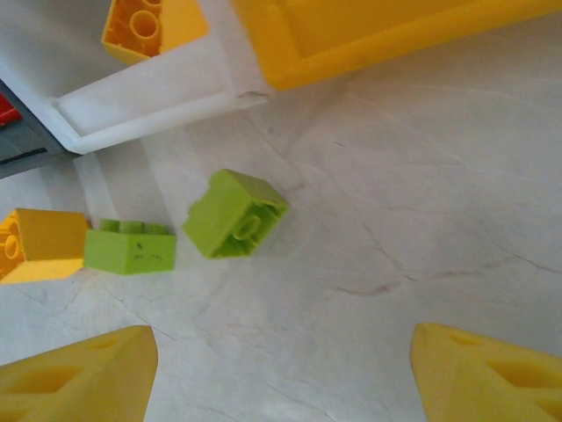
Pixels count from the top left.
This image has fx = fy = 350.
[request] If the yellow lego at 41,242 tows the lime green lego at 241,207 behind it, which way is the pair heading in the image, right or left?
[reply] Left
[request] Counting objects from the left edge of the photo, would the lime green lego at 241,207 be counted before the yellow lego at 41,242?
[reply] No
